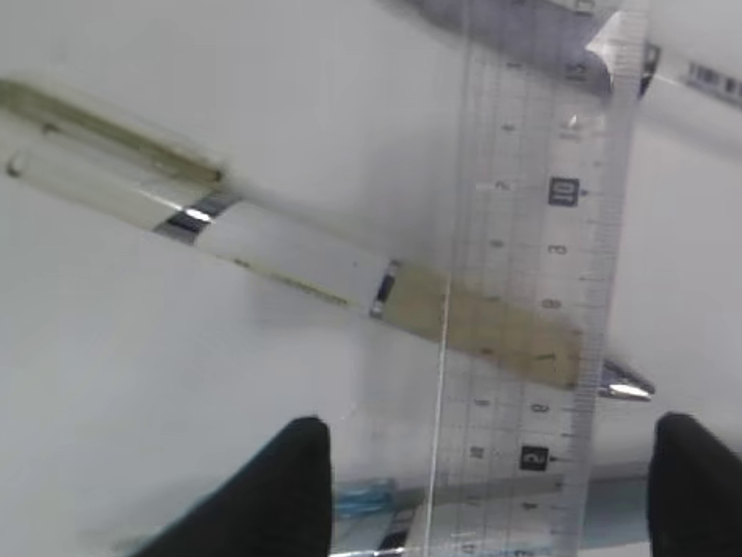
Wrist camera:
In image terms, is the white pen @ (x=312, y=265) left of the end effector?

yep

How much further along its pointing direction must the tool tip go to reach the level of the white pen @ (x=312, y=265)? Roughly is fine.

about 2 cm

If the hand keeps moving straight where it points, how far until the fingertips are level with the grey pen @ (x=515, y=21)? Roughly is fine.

about 3 cm

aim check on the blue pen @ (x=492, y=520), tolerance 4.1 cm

yep

